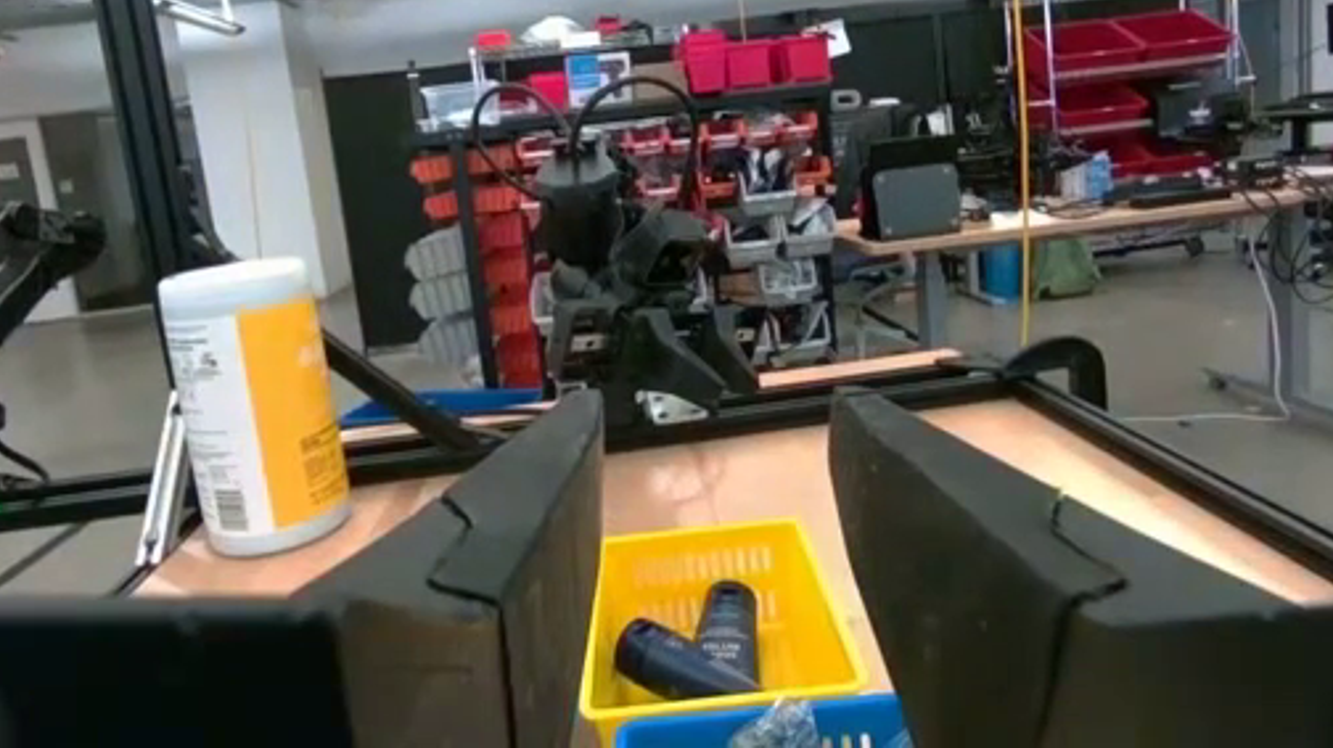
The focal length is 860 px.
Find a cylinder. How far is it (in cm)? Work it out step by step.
Pixel: (242, 323)
Opposite edges: (228, 266), (286, 548)
Size in pixels = √((286 - 228)² + (548 - 266)²) = 288 px
Real size ≈ 21.3 cm
Distance from the camera = focal length × real size / size in pixels = 860 × 21.3 / 288 = 63.6 cm
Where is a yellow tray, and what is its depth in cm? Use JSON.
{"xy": [659, 566], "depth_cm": 46.5}
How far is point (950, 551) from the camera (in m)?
0.074
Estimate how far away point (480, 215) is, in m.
2.810
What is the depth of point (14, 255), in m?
0.817
